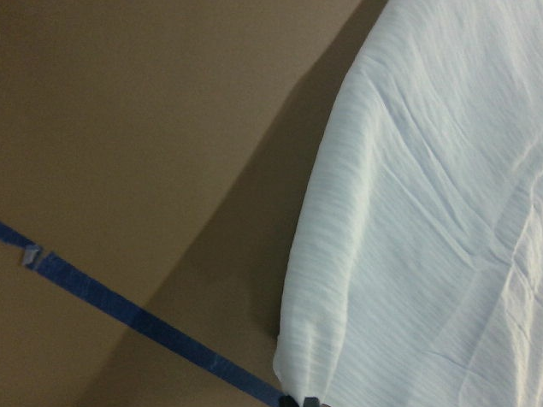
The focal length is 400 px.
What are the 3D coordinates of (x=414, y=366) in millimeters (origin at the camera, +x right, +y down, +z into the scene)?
(100, 114, 277)

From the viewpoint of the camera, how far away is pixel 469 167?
0.280 m

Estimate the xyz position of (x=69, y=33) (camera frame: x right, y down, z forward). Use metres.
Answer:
(-0.084, -0.071, 0.166)

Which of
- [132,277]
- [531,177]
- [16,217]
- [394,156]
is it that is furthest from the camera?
[531,177]

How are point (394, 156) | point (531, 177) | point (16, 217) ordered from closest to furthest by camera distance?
point (16, 217)
point (394, 156)
point (531, 177)

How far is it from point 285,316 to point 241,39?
0.136 metres

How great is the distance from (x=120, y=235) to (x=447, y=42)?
231mm

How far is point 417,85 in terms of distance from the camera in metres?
0.249

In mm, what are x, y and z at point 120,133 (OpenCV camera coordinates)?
(-68, -31, 180)

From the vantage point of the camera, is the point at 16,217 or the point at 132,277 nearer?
the point at 16,217

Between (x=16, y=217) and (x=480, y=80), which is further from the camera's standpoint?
(x=480, y=80)

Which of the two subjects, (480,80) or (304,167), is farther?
(480,80)

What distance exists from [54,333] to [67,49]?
0.407 feet

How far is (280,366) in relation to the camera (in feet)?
0.547

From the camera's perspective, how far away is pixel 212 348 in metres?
0.212

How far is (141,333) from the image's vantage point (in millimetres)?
194

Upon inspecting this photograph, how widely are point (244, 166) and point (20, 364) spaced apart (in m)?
0.136

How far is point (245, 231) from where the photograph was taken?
0.213 meters

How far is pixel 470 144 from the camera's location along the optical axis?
27.8cm

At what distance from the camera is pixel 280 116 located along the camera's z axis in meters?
0.214

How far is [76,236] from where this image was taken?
0.177 meters

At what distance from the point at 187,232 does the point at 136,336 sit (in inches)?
2.20
